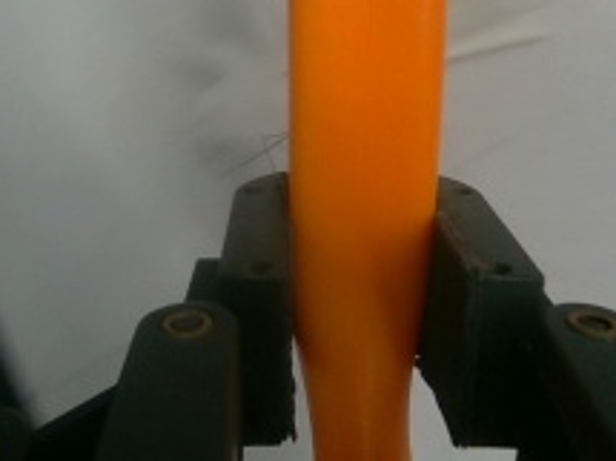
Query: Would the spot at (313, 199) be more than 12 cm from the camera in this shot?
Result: No.
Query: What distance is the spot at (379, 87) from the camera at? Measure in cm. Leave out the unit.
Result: 8.2
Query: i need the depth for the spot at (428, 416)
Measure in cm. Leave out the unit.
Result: 20.1
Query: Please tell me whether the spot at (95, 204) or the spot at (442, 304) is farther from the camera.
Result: spot at (95, 204)
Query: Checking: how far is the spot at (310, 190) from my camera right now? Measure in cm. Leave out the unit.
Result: 8.7
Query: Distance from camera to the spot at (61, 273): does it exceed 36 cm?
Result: No.
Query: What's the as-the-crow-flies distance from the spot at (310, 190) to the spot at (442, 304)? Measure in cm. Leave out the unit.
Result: 2.4
